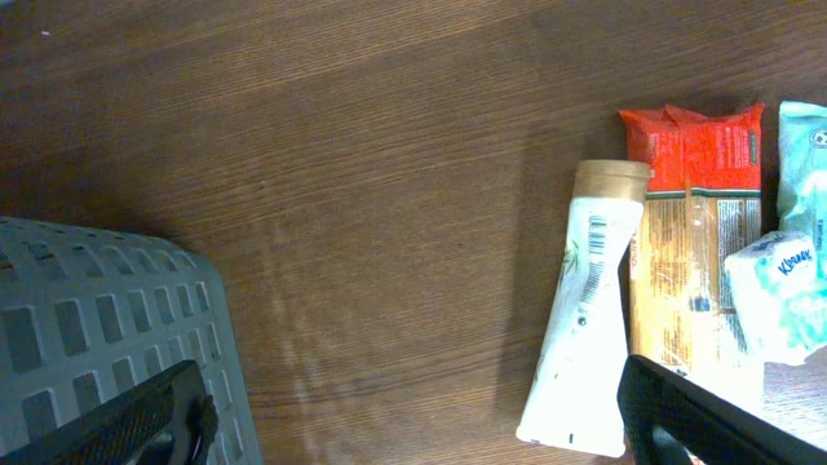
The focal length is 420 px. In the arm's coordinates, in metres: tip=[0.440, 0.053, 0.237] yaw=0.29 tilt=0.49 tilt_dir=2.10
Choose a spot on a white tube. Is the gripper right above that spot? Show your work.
White tube: at (573, 420)
Going straight down, the gripper lands at: (452, 282)
Offset right in the picture ≈ 0.091 m
Offset up in the picture ≈ -0.098 m
Picture right, in the arm's axes = (cos(yaw), sin(yaw)) = (cos(0.29), sin(0.29)) = (0.958, 0.286)
Picture up, in the arm's axes = (-sin(yaw), cos(yaw)) = (-0.286, 0.958)
Move = offset right × picture right + offset up × picture up = 0.091 × (0.958, 0.286) + (-0.098) × (-0.286, 0.958) = (0.115, -0.068) m
New position = tip + move = (0.440, 0.053) + (0.115, -0.068) = (0.555, -0.015) m
Distance to move = √(0.115² + (-0.068)²) = 0.134 m
Lined up (within 0.02 m)? 0.134 ≥ 0.02, so no
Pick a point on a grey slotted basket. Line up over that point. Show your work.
Grey slotted basket: at (113, 299)
Going straight down, the gripper lands at: (452, 282)
Offset right in the picture ≈ -0.173 m
Offset up in the picture ≈ 0.000 m
Picture right, in the arm's axes = (cos(yaw), sin(yaw)) = (cos(0.29), sin(0.29)) = (0.958, 0.286)
Picture up, in the arm's axes = (-sin(yaw), cos(yaw)) = (-0.286, 0.958)
Move = offset right × picture right + offset up × picture up = -0.173 × (0.958, 0.286) + 0.000 × (-0.286, 0.958) = (-0.166, -0.049) m
New position = tip + move = (0.440, 0.053) + (-0.166, -0.049) = (0.274, 0.004) m
Distance to move = √((-0.166)² + (-0.049)²) = 0.173 m
Lined up to begin with (within 0.02 m)? 0.173 ≥ 0.02, so no
